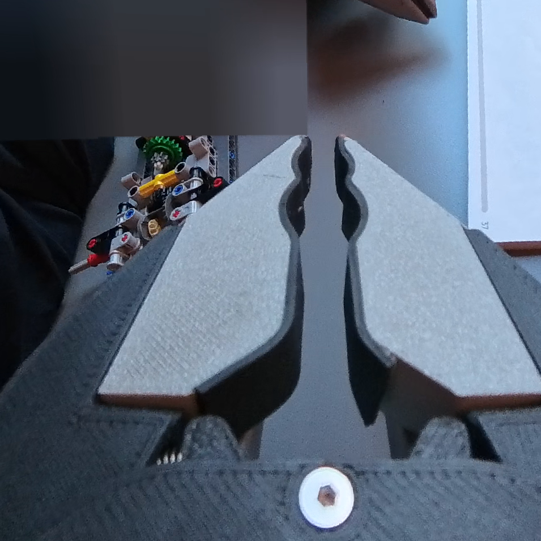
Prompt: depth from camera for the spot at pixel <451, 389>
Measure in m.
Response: 0.067m

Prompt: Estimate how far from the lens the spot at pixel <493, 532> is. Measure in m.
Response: 0.051m

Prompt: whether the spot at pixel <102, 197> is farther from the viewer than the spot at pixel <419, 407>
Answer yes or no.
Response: yes

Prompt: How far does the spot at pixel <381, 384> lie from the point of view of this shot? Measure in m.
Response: 0.074m

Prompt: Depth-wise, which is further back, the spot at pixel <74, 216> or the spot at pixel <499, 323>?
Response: the spot at pixel <74, 216>

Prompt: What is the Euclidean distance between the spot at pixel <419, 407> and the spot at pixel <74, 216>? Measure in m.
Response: 0.295m

